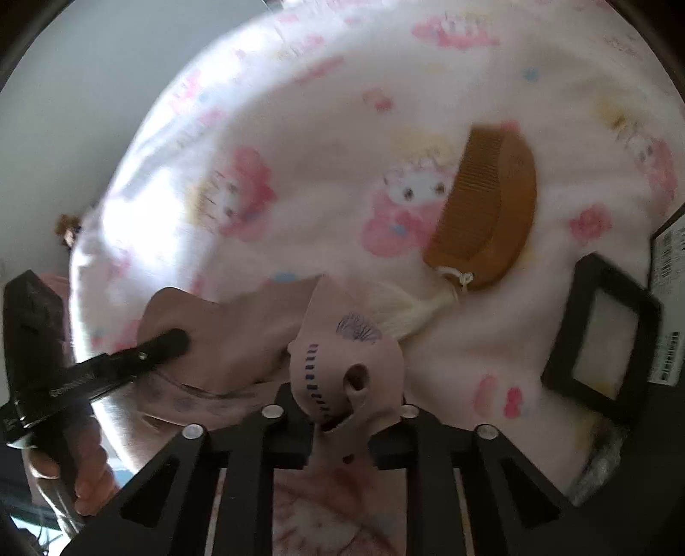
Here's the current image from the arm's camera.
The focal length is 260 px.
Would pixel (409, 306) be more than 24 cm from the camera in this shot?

nope

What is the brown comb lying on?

It is lying on a white and pink fabric printed with cartoon characters.

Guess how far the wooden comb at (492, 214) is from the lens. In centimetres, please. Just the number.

12.1

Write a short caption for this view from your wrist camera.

A gripper pinches a pinkish-beige cloth over cartoon-print bedding with a brown comb lying on it.

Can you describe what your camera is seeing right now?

A black gripper is holding a pinkish-beige piece of fabric with dark blue markings above a white and pink cartoon-print cloth, where a brown comb and a black rectangular frame also lie, while a hand holds a black device at the left.

